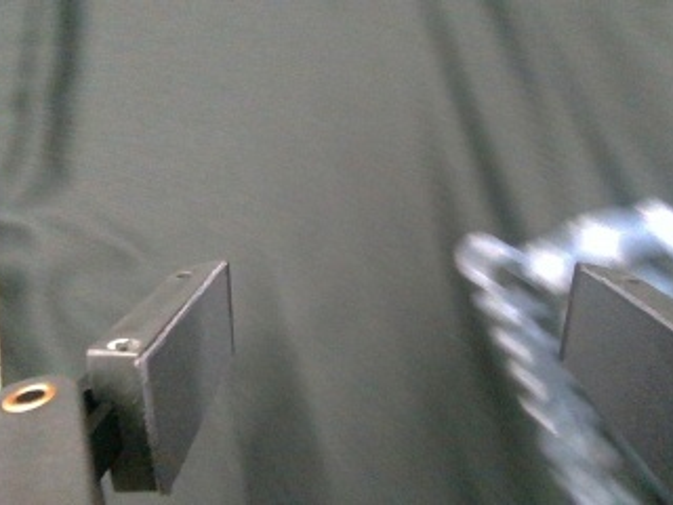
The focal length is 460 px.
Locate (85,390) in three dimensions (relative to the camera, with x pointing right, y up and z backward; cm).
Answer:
(-3.5, -1.9, -6.5)

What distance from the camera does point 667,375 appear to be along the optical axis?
0.226 ft

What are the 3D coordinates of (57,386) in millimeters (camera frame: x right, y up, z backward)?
(-38, -18, -63)

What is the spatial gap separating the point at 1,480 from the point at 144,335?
0.080ft

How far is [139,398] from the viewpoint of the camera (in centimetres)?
6.5

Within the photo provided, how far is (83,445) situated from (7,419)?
0.01 metres

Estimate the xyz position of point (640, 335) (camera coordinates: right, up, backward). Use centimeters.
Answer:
(5.1, -1.4, -7.5)

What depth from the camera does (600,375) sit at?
85 mm

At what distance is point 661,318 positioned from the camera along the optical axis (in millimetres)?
71

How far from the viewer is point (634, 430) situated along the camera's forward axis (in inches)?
2.97

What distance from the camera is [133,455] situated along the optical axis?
0.07 metres

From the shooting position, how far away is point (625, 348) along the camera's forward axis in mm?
79

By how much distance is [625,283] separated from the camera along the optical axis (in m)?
0.08

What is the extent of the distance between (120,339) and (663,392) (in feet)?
0.27

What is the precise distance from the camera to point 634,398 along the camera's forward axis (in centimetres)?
7.6

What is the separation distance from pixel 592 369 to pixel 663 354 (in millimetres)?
19
